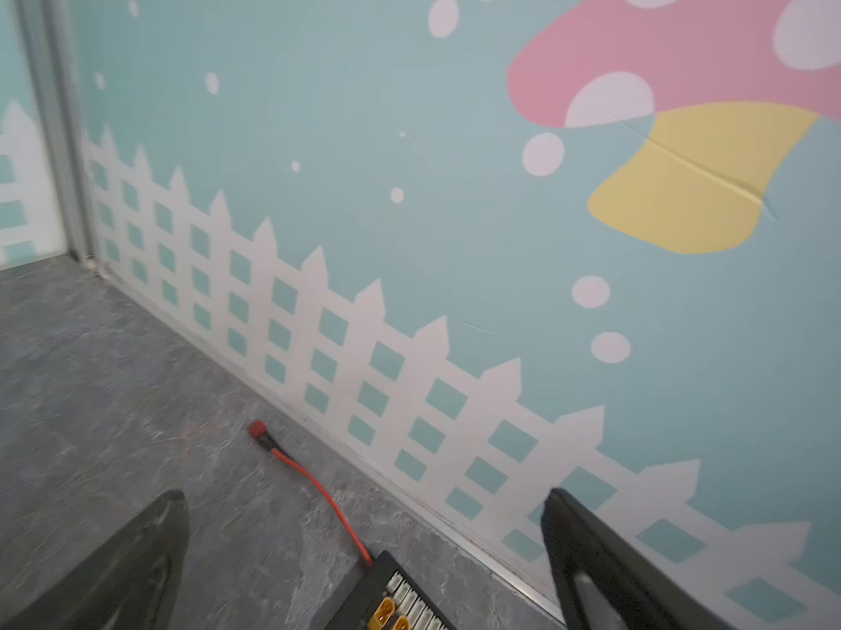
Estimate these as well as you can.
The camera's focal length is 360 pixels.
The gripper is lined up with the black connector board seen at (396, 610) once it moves 0.6in right and 7.5in down.
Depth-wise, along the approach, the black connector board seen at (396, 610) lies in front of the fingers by 3.0in.
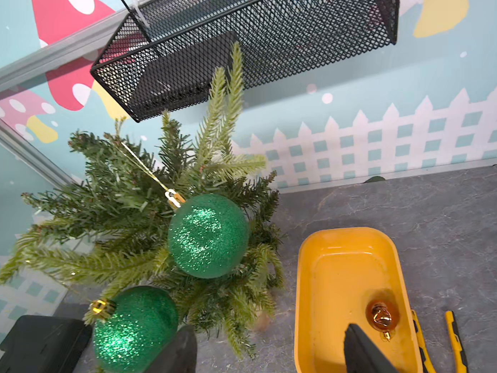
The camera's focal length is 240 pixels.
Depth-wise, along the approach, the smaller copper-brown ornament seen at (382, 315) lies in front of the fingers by 7.8in.
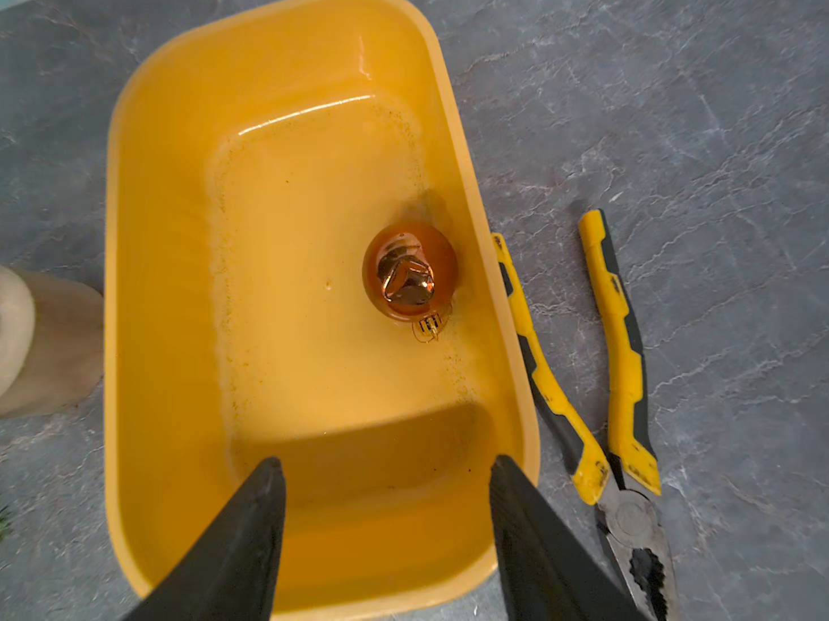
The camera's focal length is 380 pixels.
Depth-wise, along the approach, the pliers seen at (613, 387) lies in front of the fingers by 3.0in.
